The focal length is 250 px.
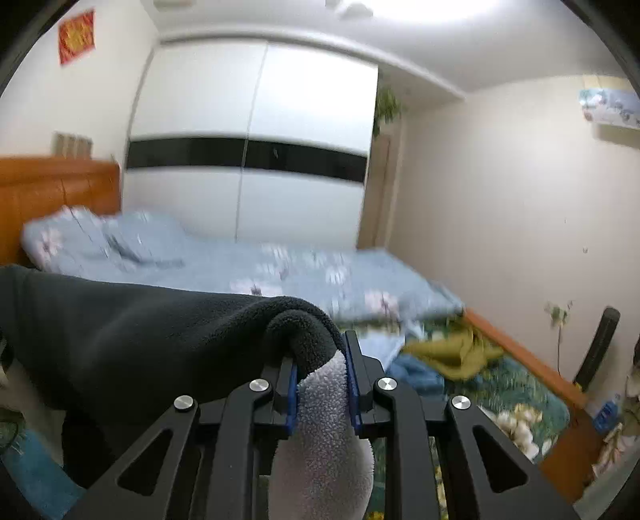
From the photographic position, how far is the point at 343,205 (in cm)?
195.8

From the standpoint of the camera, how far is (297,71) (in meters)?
1.451

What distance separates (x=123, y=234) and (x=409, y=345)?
1.252 meters

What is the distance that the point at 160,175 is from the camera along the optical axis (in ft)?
4.963

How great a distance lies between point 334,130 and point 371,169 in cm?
169.9

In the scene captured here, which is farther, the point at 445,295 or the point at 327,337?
the point at 445,295

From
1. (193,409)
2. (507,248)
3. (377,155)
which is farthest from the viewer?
(377,155)

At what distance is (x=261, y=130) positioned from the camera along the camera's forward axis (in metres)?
1.595

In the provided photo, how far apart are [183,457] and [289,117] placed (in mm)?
2013

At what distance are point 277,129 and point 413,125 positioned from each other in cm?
230.1

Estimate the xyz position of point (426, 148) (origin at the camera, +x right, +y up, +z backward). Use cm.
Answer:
(137.8, 163.3, -264.2)

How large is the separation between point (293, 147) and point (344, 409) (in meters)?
1.931

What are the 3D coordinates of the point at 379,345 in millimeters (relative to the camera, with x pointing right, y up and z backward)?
(143, -166, -557)

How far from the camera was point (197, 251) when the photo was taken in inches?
48.64

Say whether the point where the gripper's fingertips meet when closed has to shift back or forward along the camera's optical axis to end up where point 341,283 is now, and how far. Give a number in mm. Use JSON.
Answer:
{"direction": "forward", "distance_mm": 846}

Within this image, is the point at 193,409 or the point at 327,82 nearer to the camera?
the point at 193,409

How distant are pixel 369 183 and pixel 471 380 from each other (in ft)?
10.699

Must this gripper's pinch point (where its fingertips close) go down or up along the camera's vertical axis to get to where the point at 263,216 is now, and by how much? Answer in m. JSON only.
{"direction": "up", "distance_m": 0.497}

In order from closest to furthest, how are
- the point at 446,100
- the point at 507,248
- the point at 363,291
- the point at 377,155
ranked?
the point at 363,291
the point at 507,248
the point at 446,100
the point at 377,155

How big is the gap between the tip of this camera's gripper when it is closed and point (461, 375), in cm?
54.4

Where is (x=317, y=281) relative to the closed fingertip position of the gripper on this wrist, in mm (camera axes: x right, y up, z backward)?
(-8, 16, -853)

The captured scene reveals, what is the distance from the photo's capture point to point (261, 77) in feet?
4.660

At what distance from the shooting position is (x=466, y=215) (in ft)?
6.879

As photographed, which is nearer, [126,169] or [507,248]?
[126,169]

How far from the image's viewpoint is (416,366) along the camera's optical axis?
0.496 metres

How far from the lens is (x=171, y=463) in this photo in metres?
0.041

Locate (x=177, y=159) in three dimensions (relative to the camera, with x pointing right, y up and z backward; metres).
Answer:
(-1.084, 0.892, -1.516)
